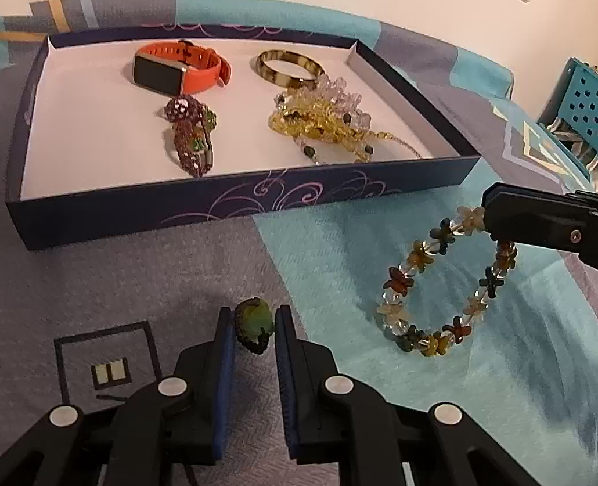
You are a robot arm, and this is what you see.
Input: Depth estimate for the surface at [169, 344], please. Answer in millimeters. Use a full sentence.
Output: From the lens, the surface at [169, 344] is about 127 mm away.
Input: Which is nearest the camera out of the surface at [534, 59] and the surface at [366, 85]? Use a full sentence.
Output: In the depth comparison of the surface at [534, 59] and the surface at [366, 85], the closer one is the surface at [366, 85].
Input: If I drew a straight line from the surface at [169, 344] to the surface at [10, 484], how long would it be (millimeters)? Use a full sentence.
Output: The straight-line distance between the surface at [169, 344] and the surface at [10, 484] is 88 mm.
